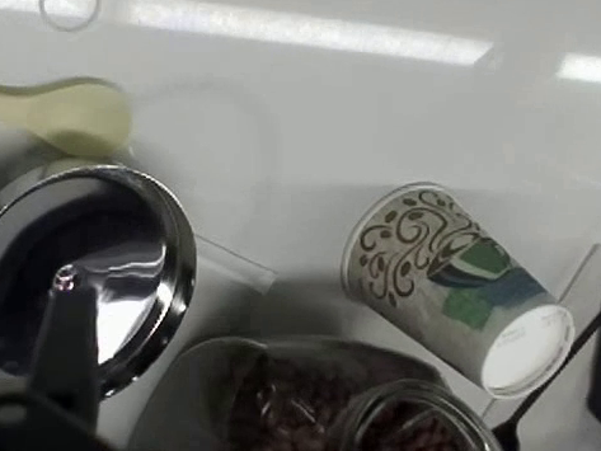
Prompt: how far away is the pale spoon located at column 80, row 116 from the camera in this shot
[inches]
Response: 17in

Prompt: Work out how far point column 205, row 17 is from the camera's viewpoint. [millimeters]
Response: 446mm

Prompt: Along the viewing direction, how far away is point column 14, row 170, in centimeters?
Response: 43cm

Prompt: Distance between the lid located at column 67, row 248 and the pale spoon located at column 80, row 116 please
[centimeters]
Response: 6cm

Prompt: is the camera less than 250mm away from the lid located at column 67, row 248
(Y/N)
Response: N

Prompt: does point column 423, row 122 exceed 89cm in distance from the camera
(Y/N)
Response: N

